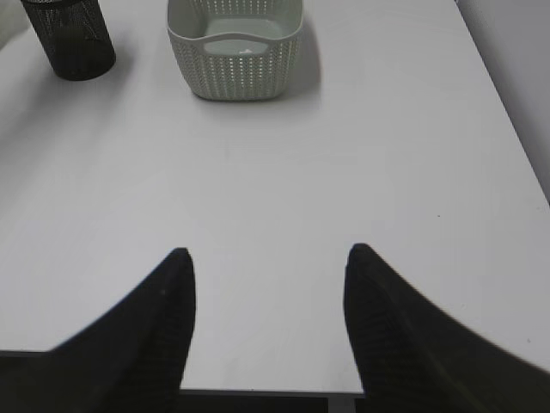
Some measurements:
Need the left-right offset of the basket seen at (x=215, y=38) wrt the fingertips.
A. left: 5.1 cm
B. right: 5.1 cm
A
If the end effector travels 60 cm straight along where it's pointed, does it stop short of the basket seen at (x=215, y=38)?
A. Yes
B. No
B
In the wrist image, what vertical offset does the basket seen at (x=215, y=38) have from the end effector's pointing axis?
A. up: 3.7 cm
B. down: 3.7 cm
A
